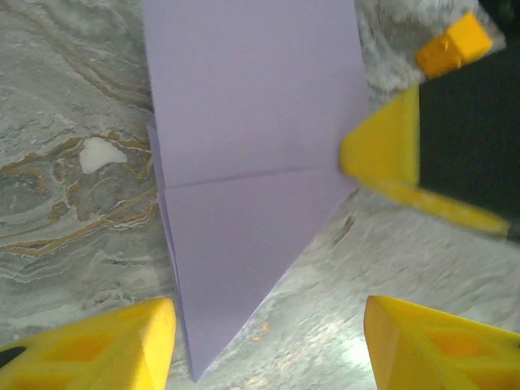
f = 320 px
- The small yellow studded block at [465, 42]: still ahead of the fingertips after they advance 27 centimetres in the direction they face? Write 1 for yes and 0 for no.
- 0
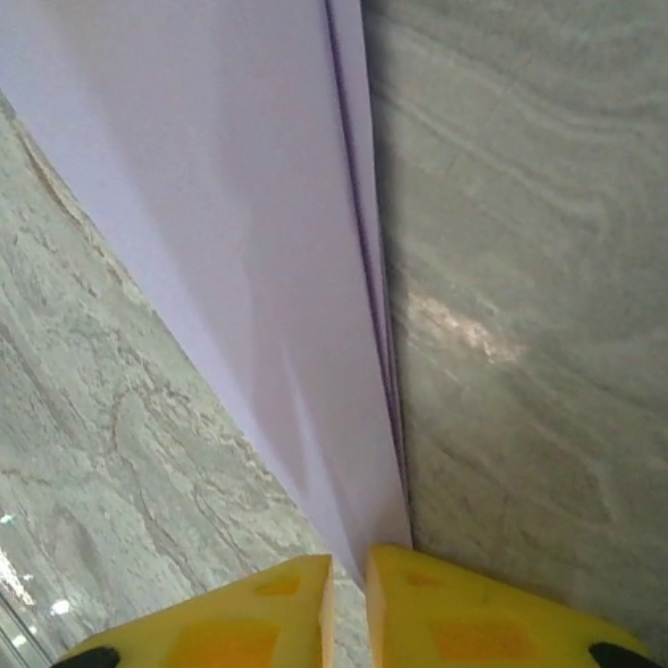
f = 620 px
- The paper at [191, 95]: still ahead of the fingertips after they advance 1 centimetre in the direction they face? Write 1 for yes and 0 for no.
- 1
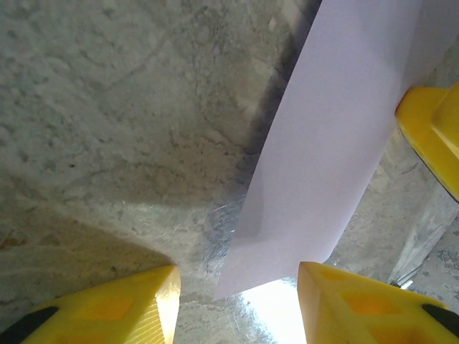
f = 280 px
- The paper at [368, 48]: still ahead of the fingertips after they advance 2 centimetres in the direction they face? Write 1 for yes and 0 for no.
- 1
